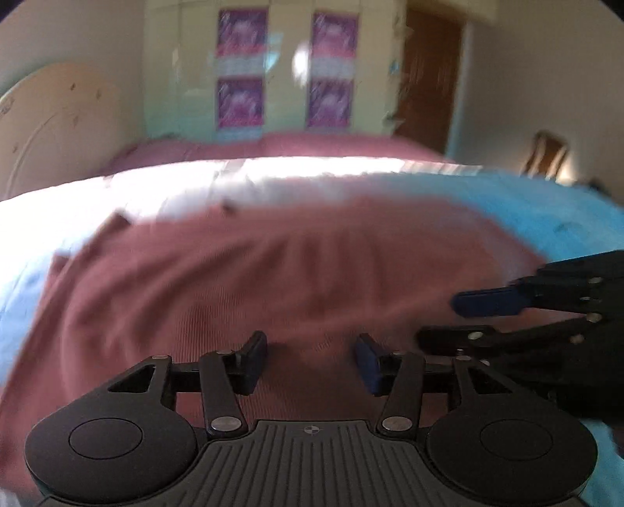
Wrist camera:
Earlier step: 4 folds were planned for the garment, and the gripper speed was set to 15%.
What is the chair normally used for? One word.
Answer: Sitting
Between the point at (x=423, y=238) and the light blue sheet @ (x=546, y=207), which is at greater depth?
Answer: The light blue sheet @ (x=546, y=207)
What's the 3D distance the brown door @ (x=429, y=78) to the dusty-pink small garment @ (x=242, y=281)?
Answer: 343.2 cm
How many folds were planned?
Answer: 4 folds were planned for the garment.
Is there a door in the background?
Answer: Yes, a brown one
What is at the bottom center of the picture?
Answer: A black robotic gripper
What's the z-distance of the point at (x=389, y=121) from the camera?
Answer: 261.3 cm
